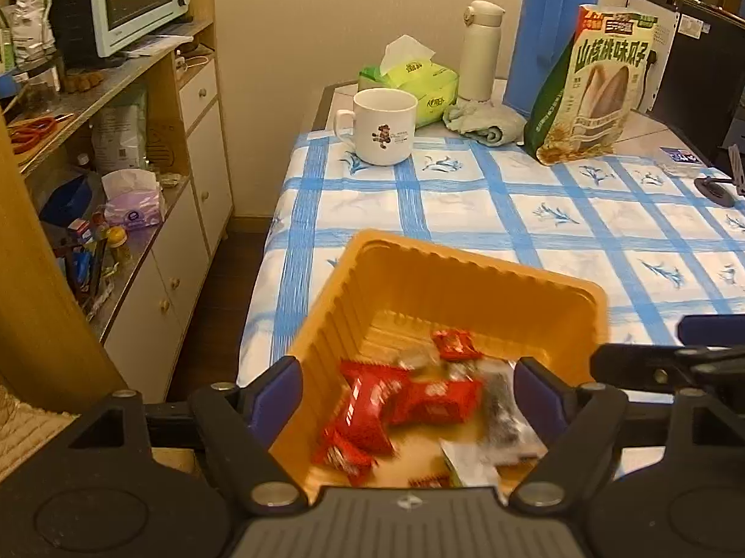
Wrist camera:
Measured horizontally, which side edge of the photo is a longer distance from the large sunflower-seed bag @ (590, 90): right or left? left
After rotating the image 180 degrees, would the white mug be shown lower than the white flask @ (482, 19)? no
